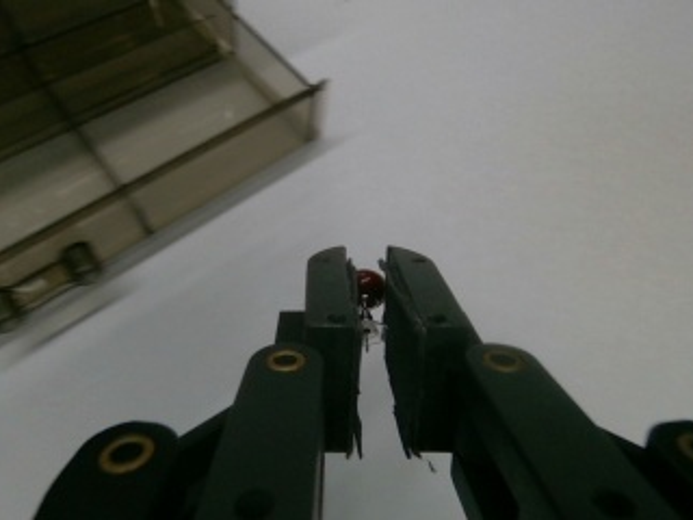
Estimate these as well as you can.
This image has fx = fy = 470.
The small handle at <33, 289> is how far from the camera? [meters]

0.133 m

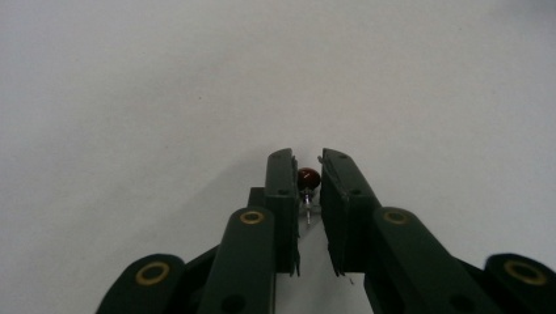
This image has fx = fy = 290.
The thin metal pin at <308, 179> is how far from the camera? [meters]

0.094 m

